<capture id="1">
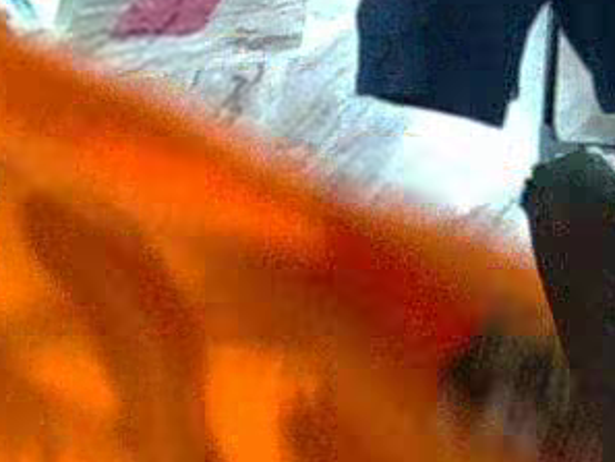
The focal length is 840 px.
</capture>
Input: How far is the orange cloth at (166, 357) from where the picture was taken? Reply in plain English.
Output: Around 13.7 cm.
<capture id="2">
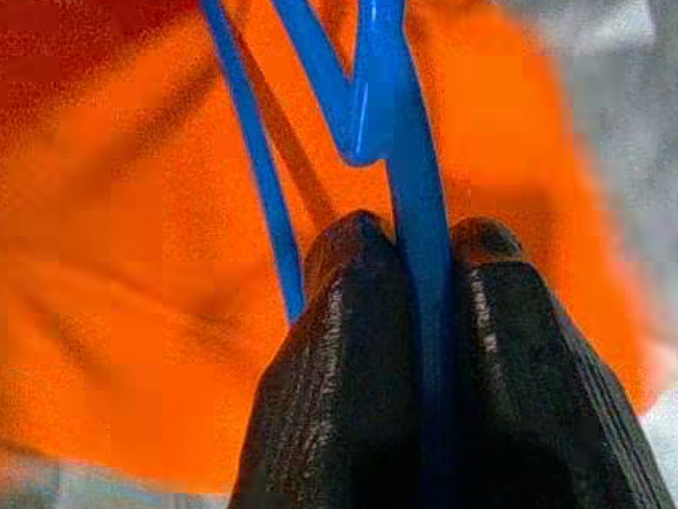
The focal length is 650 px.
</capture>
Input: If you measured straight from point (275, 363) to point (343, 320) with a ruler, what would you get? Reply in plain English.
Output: I get 0.8 cm.
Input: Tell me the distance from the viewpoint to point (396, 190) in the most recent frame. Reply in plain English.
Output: That's 8.1 cm.
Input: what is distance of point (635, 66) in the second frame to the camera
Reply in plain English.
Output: Point (635, 66) in the second frame sits about 87.7 cm away.
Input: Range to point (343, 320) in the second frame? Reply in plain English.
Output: That's 6.8 cm.
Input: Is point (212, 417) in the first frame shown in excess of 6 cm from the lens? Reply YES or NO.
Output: YES
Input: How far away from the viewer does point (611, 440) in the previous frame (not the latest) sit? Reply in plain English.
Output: Its depth is about 8.9 cm.
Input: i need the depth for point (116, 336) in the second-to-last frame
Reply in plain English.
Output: Roughly 13.6 cm.
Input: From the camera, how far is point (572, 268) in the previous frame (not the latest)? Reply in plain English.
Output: Around 9.7 cm.
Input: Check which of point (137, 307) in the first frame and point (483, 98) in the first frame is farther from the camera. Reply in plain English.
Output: It's point (483, 98) in the first frame.
